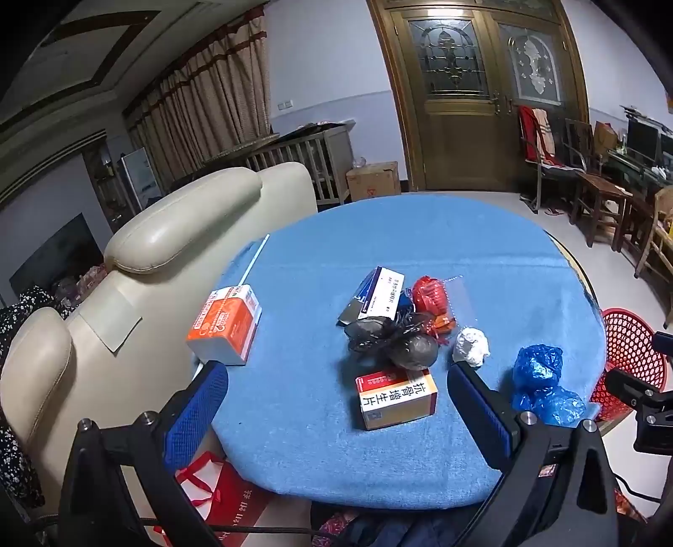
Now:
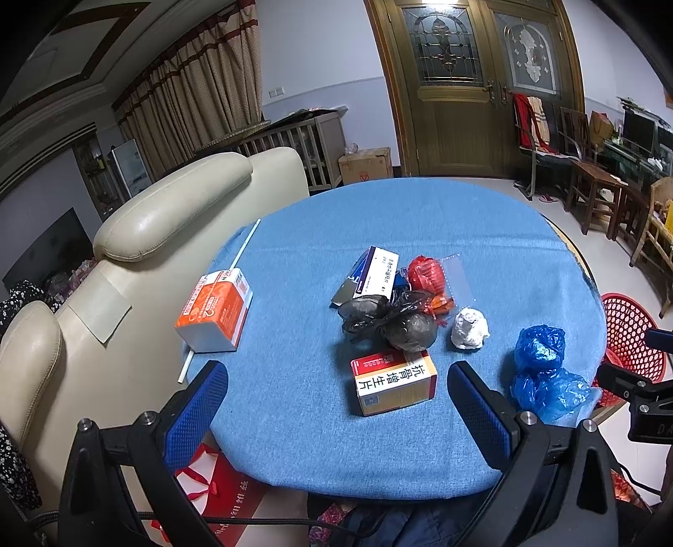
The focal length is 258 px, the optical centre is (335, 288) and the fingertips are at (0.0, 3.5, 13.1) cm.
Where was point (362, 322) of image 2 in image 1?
[367, 342]
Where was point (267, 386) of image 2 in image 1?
[275, 400]
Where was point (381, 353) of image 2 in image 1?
[385, 371]
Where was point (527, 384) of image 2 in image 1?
[524, 401]
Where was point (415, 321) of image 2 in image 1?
[417, 342]
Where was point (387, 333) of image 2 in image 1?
[390, 353]
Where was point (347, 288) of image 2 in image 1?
[353, 307]
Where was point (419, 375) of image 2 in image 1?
[421, 392]
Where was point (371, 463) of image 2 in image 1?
[373, 474]
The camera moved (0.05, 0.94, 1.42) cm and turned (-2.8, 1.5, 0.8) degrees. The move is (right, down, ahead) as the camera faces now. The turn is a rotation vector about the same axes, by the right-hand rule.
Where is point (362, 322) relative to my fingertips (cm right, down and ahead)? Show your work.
In image 1: (367, 342)
Lens distortion: small
With the camera's turn undone = (367, 342) rotated by (2.8, -1.5, -0.8) degrees = (361, 328)
Disparity in y = 328 - 322 = 6 px, too small to triangulate
Depth by eye ≈ 25.7 cm
Right of the camera = (x - centre x) × depth / focal length = (362 - 335) × 25.7 / 258 = 2.7 cm
Down from the camera = (y - centre y) × depth / focal length = (322 - 288) × 25.7 / 258 = 3.4 cm
From the fingertips = (right, down, depth) - fingertips = (2.7, 3.4, 25.7) - (0.0, 3.5, 13.1) = (2.7, -0.1, 12.6) cm
Between the fingers? no
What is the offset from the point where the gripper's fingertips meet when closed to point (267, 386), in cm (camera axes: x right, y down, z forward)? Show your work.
In image 1: (275, 400)
Lens distortion: small
With the camera's turn undone = (275, 400) rotated by (2.8, -1.5, -0.8) degrees = (271, 387)
Disparity in x = 271 - 267 = 4 px, too small to triangulate
Depth by eye ≈ 30.8 cm
Right of the camera ≈ -8.9 cm
Down from the camera ≈ 12.6 cm
From the fingertips = (right, down, depth) - fingertips = (-8.9, 12.6, 30.8) - (0.0, 3.5, 13.1) = (-8.9, 9.1, 17.7) cm
Between the fingers? no
